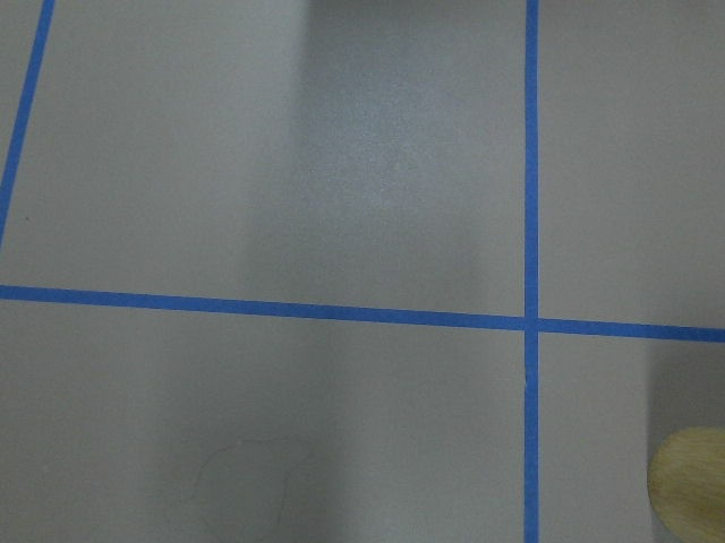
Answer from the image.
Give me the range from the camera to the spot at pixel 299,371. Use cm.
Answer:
It's about 37.5 centimeters away.
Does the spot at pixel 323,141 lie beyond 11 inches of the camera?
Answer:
Yep
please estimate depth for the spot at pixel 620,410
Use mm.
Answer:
It's about 373 millimeters away.
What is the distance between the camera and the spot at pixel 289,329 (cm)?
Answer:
Its depth is about 38.0 centimeters.
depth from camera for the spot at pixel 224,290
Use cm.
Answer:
I'd estimate 38.5 centimeters.
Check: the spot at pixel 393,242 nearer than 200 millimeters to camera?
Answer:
Nope
